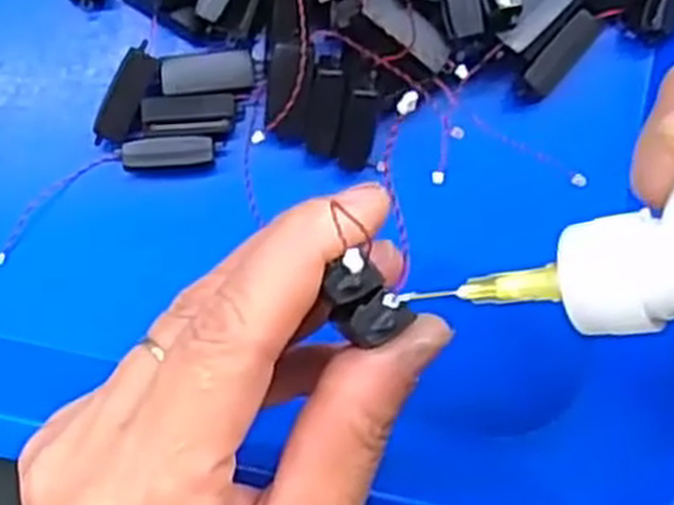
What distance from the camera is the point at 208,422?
0.18 m

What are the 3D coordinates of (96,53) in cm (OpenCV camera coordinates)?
(-7.4, -6.1, 28.5)

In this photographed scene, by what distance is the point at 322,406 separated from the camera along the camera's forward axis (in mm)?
201

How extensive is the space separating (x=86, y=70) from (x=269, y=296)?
5.31 inches

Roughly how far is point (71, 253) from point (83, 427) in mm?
105

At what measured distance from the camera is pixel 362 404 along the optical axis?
0.654ft

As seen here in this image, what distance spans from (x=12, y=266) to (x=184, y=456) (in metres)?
0.13

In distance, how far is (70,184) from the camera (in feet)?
0.93

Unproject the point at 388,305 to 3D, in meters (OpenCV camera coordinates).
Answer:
(0.010, 0.010, 0.194)

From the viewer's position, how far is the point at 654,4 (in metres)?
0.29

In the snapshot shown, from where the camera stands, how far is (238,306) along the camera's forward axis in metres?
0.18

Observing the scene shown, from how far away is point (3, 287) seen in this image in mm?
279

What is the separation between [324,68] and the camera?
27.0 cm

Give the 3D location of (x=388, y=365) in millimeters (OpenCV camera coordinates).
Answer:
(10, 23, 200)

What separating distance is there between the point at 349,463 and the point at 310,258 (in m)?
0.04

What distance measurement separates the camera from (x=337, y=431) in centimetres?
19.9
